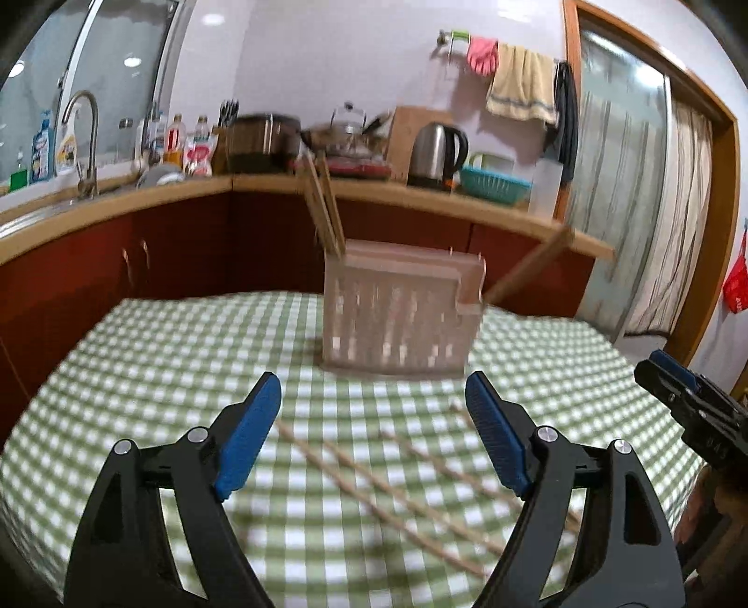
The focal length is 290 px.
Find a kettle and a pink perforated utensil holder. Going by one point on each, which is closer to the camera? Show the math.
Kettle: pixel (440, 148), depth ≈ 78.6 cm
Pink perforated utensil holder: pixel (403, 311), depth ≈ 29.7 cm
Comparison: 29.7 < 78.6
Answer: pink perforated utensil holder
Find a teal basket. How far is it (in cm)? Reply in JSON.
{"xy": [502, 188], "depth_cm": 85.0}
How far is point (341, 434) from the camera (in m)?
0.261
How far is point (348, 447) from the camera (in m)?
0.247
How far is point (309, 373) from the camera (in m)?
0.334
